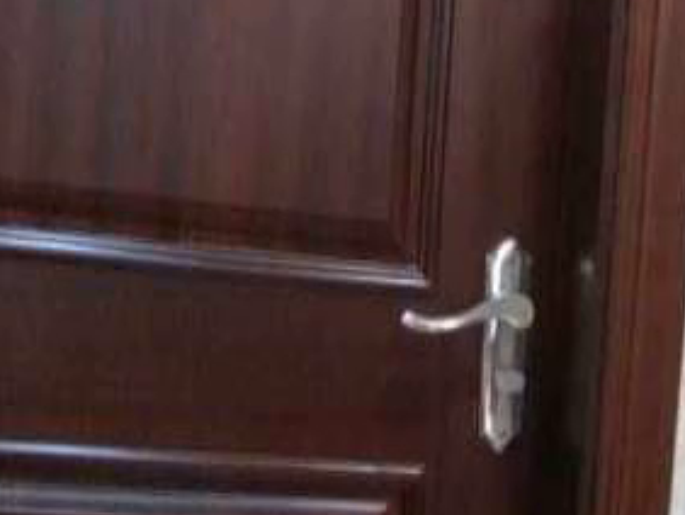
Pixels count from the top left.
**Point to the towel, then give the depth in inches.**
The camera can't see the towel from here.

